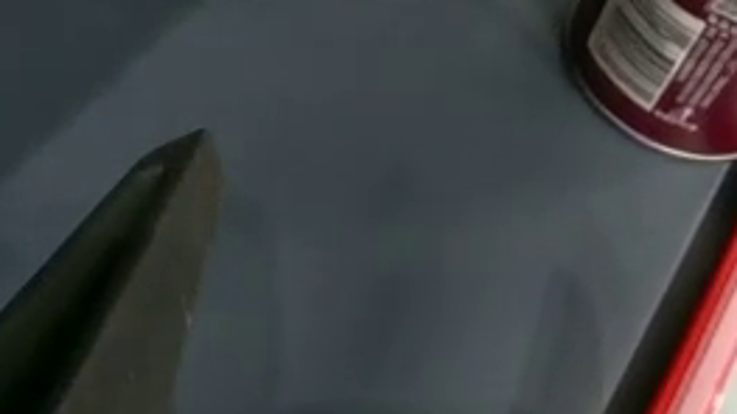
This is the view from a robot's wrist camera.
Prompt: Compute the depth of the surface at column 735, row 99 in camera coordinates. Measure in m.
Response: 0.204

Prompt: Compute the depth of the surface at column 626, row 334 in camera coordinates. Measure in m.
Response: 0.201

Prompt: Compute the depth of the surface at column 584, row 99 in camera coordinates. Measure in m.
Response: 0.234

Prompt: Compute the depth of the surface at column 155, row 387 in camera coordinates. Measure in m.
Response: 0.105

Prompt: Compute the depth of the surface at column 567, row 379 in camera coordinates. Measure in m.
Response: 0.195

Prompt: Compute the depth of the surface at column 158, row 54 in camera coordinates. Measure in m.
Response: 0.233

Prompt: Range to the surface at column 575, row 255, in m?
Response: 0.210

Prompt: distance the surface at column 626, row 334 and the surface at column 155, row 387
Measure in m.
Response: 0.126

